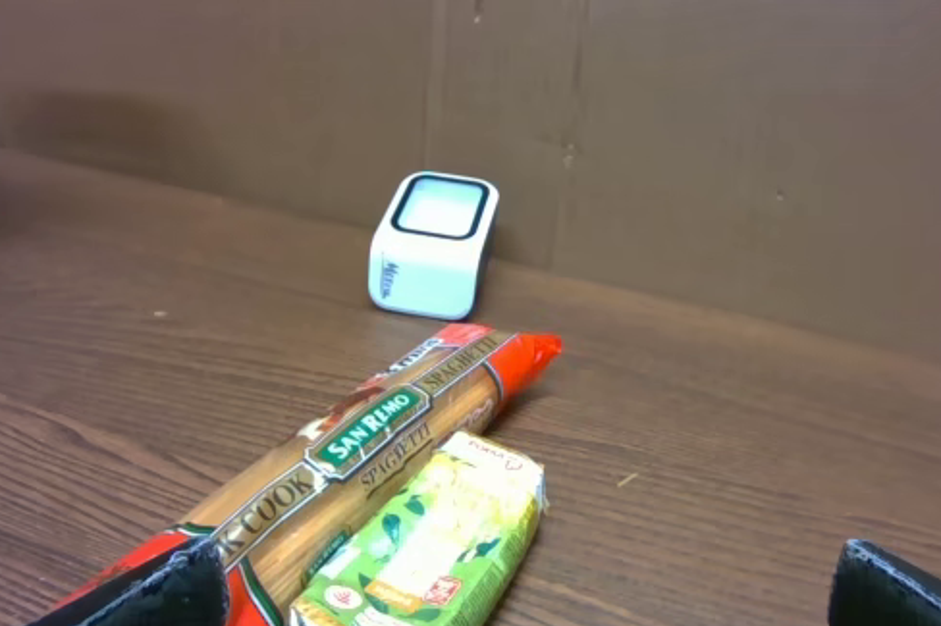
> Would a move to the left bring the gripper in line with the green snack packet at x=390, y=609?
yes
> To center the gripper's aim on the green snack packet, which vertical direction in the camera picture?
down
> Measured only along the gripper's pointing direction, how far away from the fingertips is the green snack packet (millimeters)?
106 mm
